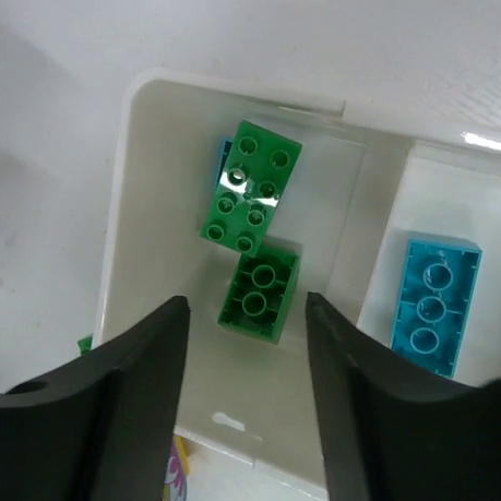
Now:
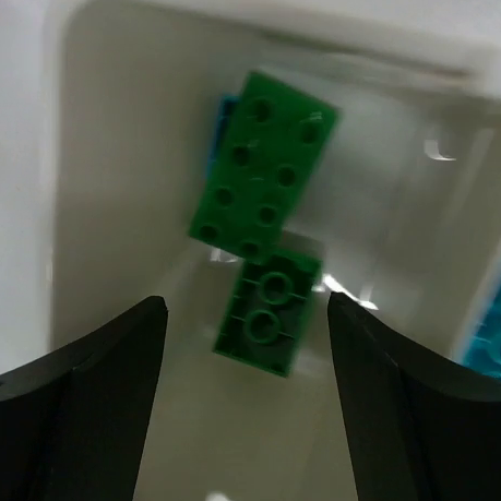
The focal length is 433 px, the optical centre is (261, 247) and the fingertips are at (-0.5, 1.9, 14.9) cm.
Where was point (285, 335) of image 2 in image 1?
[271, 310]
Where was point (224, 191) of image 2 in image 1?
[225, 202]
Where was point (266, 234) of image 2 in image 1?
[256, 232]
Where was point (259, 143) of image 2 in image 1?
[248, 168]
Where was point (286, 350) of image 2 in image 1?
[272, 321]
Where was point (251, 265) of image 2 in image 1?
[246, 259]
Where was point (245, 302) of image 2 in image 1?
[242, 289]
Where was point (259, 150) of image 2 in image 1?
[248, 172]
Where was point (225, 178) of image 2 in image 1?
[226, 193]
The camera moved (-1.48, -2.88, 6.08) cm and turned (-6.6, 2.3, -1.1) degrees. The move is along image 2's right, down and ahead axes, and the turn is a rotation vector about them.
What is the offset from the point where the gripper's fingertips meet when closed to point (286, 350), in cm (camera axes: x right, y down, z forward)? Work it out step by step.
In image 1: (272, 321)
Lens distortion: small
With the camera's turn undone = (272, 321) rotated by (6.6, -2.3, 1.1) degrees = (254, 270)
Disparity in y = 270 - 350 = -80 px
Pixels from centre = 270 - 247 = 23 px
Depth = (focal length * move down - pixels from centre * move ahead) / disparity = (433 * (-2.88) - 23 * 6.08) / (-80) = (-1247.04 - 139.84) / (-80) = -1386.88 / (-80) = 17.3 cm
Right of the camera = (x - centre x) * depth / focal length = (286 - 261) * 17.3 / 433 = 1.0 cm
Down from the camera = (y - centre y) * depth / focal length = (350 - 247) * 17.3 / 433 = 4.1 cm
Offset = (right, down, depth) - fingertips = (1.0, 4.1, 17.3) - (-0.5, 1.9, 14.9) = (1.5, 2.2, 2.4) cm
Between the fingers? no
